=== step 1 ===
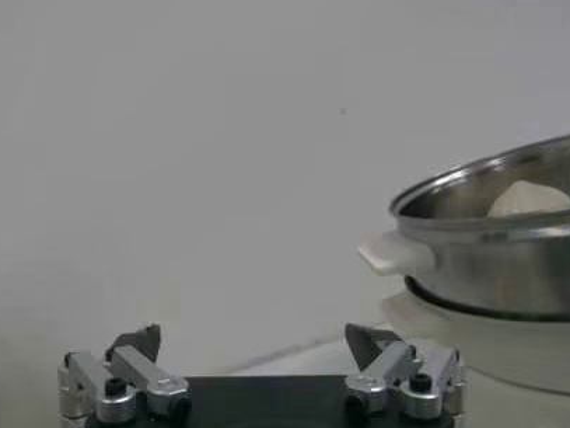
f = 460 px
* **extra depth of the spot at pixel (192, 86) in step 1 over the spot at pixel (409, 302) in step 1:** 0.230 metres
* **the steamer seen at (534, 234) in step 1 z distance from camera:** 0.301 metres
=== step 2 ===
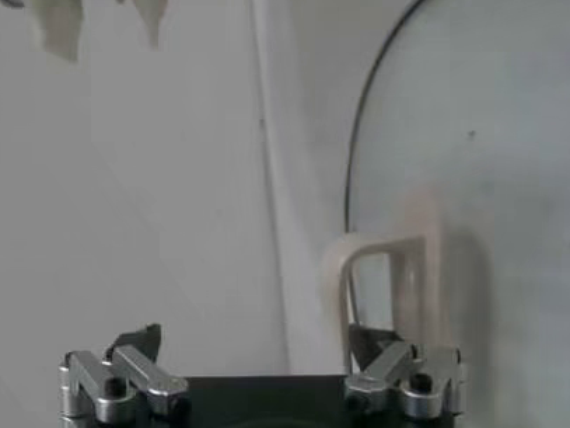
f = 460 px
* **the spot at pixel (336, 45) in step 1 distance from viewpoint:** 0.675 metres
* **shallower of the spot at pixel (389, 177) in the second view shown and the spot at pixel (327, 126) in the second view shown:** the spot at pixel (389, 177) in the second view shown
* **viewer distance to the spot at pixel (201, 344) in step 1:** 0.698 metres
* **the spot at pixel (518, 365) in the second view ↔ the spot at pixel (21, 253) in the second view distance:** 0.552 metres
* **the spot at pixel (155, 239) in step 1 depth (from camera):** 0.671 metres
